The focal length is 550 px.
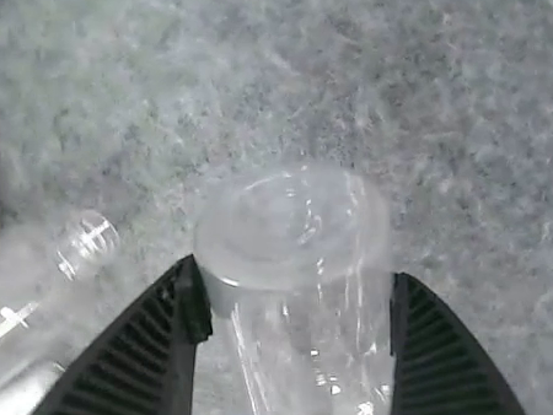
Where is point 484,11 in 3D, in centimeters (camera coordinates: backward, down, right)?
(-17.0, -6.2, 6.5)

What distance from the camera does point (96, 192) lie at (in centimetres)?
20.6

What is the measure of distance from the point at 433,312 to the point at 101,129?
141mm

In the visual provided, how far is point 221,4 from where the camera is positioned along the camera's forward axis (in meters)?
0.190

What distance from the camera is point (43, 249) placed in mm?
213

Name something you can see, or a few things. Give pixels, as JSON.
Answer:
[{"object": "clear bottle", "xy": [291, 238]}]

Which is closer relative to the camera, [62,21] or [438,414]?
[438,414]

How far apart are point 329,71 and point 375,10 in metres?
0.024

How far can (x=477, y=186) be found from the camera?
0.175m

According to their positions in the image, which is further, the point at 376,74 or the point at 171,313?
the point at 376,74

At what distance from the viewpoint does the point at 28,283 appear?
0.708 ft

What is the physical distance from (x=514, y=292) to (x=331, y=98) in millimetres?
87

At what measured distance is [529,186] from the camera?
17.1cm

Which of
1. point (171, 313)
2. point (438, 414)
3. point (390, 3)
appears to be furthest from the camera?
point (390, 3)

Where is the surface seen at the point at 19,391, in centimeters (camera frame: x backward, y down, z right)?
(-22.3, 7.1, -10.0)

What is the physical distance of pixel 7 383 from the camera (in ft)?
0.733

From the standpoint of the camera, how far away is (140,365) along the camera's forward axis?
100mm

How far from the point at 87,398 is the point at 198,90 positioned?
0.414 feet
